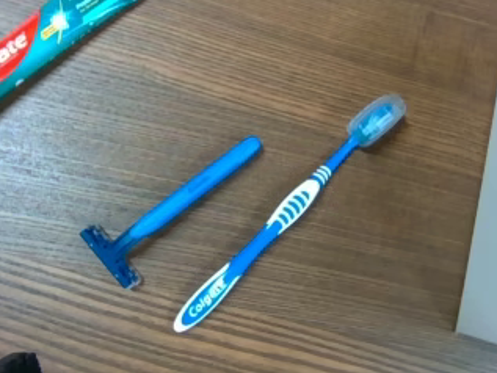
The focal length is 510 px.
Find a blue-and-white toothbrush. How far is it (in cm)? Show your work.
Position in the image: (380, 116)
Edge pixels: (174, 325), (399, 96)
Size in pixels = √((399 - 174)² + (325 - 96)²) = 321 px
True size ≈ 18.7 cm
Distance from the camera = focal length · true size / size in pixels = 510 · 18.7 / 321 = 29.7 cm
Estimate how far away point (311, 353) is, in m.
0.301
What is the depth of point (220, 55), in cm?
31.3
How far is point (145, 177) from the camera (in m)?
0.297
